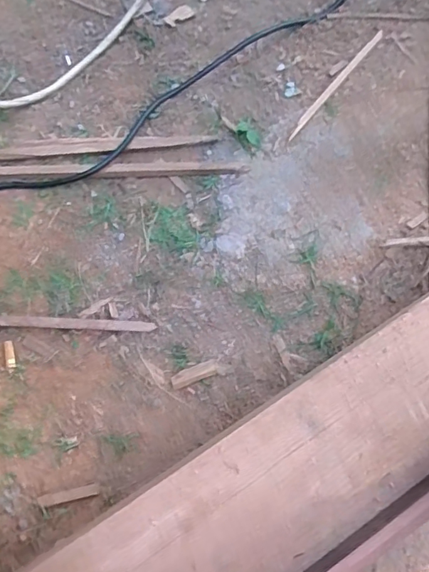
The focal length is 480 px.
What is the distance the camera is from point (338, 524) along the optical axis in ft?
1.273

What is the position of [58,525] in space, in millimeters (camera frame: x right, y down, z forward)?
(-155, 239, 459)

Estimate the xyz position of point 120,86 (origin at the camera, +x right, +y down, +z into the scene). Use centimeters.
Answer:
(-11.5, -24.2, 62.4)

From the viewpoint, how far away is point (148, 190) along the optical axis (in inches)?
22.88

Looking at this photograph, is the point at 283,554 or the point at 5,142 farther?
the point at 5,142

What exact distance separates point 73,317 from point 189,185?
20.6 cm

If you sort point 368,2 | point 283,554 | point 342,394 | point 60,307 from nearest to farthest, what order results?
point 283,554 < point 342,394 < point 60,307 < point 368,2

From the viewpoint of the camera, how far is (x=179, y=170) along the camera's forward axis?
58.6 centimetres

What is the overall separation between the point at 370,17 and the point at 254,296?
1.339ft

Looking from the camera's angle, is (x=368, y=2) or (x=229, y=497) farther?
(x=368, y=2)

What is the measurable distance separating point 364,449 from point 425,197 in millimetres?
323

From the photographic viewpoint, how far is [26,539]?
45.5cm

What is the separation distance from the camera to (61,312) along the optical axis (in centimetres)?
51.6

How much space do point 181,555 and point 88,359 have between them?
22.7cm

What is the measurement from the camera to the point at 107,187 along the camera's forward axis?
1.897 ft

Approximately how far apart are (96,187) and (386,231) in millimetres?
340

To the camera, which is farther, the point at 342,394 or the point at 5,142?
the point at 5,142

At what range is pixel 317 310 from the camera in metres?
0.529

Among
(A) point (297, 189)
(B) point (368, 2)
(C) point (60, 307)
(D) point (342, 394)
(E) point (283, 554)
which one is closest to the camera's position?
(E) point (283, 554)

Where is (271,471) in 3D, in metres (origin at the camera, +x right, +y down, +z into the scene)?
(0.050, 0.161, 0.400)

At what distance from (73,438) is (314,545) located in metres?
0.259

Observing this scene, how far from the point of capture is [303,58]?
0.643 m

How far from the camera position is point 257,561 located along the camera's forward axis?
0.377 metres
